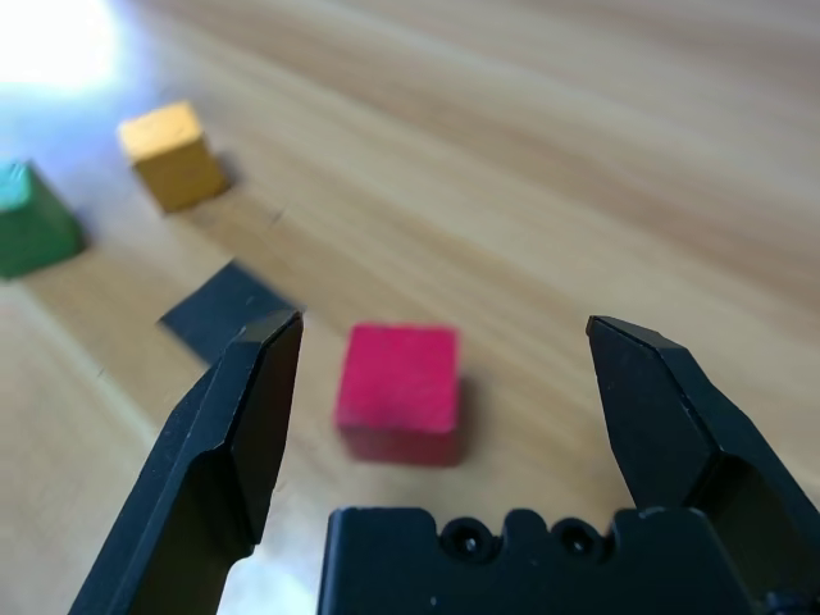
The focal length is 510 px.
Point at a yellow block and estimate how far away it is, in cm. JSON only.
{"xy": [163, 141], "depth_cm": 27.1}
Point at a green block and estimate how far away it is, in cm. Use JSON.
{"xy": [41, 233], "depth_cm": 25.3}
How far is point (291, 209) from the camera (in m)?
0.288
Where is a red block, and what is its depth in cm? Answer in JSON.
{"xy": [397, 406], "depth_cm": 16.3}
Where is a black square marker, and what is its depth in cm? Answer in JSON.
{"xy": [232, 300], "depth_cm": 25.0}
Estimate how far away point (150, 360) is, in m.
0.231
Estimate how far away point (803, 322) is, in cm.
21.2
